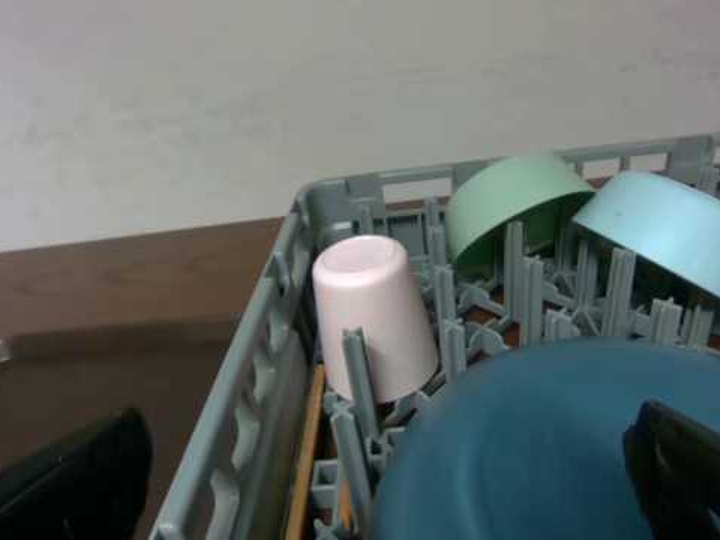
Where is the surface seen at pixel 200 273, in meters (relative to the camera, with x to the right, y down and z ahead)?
(-0.172, 0.004, 0.533)

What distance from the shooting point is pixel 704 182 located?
1.320ft

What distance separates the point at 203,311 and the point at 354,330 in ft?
0.842

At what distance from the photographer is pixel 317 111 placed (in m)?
0.565

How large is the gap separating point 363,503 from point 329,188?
27.3cm

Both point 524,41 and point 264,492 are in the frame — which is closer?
point 264,492

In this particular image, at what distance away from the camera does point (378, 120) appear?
56.7 centimetres

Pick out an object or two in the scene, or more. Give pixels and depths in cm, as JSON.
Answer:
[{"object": "blue plate", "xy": [564, 435], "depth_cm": 16.4}]

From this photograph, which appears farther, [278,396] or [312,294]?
[312,294]

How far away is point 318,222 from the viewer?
0.434 m

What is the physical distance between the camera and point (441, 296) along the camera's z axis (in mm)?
356

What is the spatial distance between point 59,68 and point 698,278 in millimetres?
642

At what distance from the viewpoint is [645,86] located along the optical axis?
0.536 metres

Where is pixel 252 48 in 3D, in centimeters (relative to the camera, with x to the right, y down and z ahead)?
(-11.6, -24.1, 53.3)

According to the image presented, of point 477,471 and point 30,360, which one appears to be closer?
point 477,471

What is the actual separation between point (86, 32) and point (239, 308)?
1.154 ft

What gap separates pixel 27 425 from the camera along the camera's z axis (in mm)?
362

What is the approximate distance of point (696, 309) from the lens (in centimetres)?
28.7
